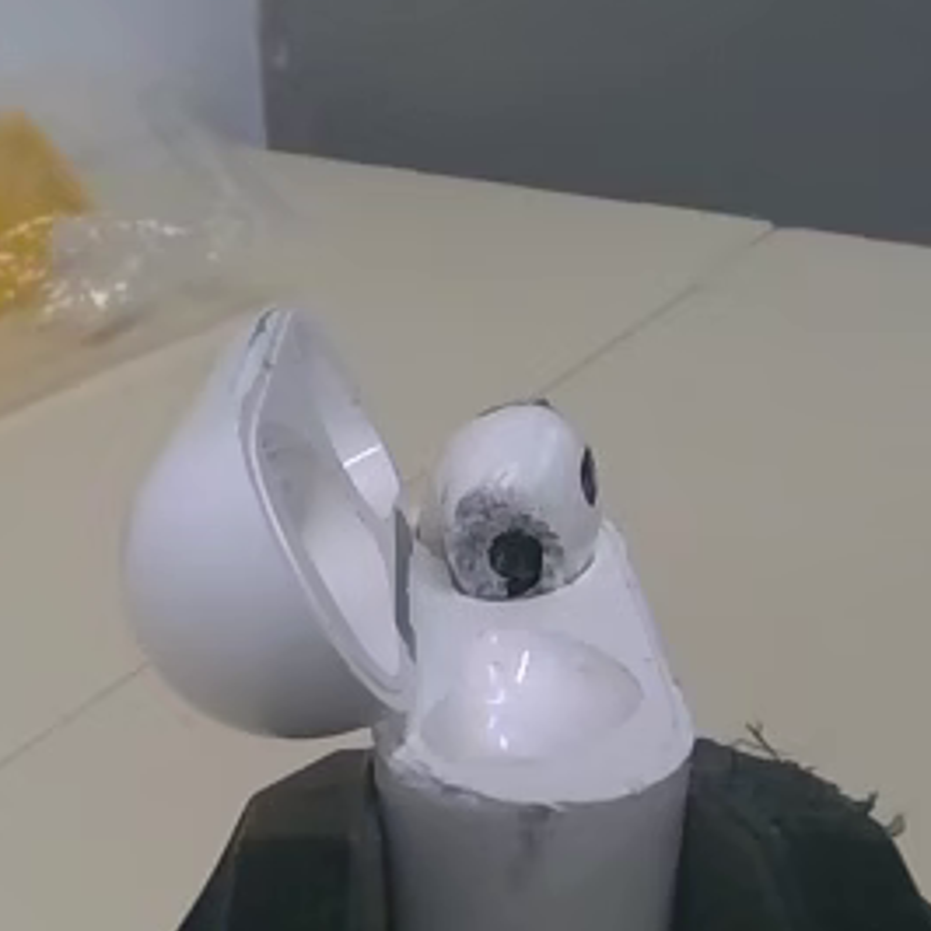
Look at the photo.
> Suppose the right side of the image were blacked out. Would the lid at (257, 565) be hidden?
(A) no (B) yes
A
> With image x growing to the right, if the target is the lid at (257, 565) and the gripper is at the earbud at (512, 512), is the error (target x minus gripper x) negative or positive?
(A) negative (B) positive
A
